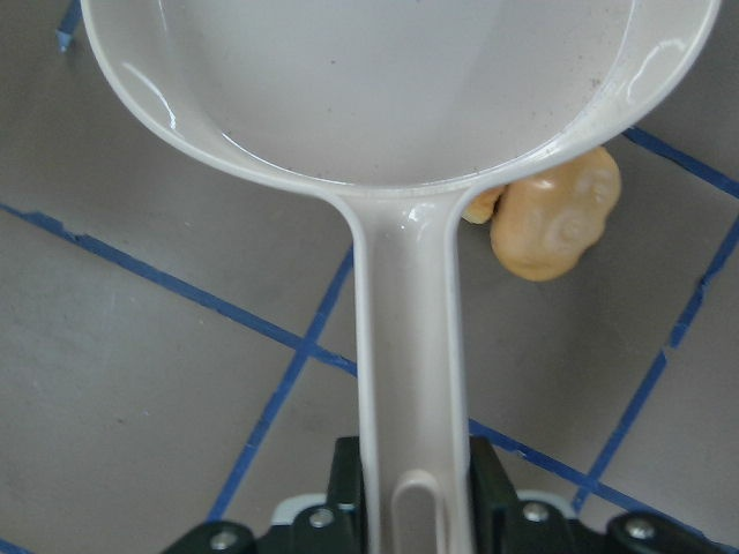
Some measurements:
how much farther point 223,117 is than point 491,517 (mm): 101
camera depth of point 22,179 (mm): 377
point 588,483 depth estimate (mm): 410
nearer to lens (point 549,55 / point 462,499): point 462,499
